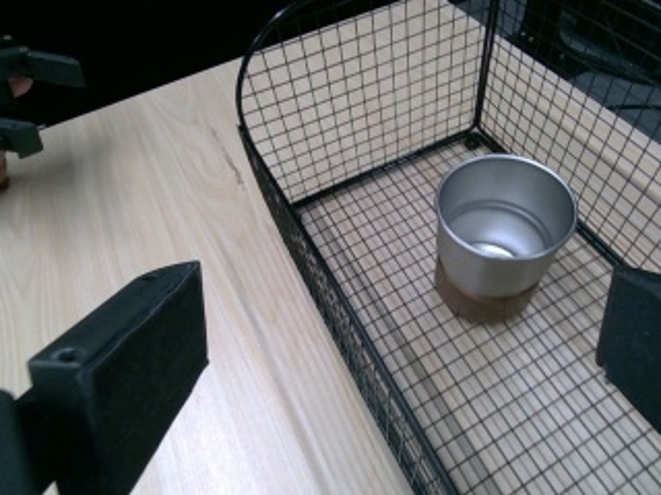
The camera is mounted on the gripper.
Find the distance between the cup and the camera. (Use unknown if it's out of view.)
I'd say 310mm.
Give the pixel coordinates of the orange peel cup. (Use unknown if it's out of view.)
unknown
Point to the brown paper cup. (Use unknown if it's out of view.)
unknown
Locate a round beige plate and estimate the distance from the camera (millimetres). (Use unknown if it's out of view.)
unknown
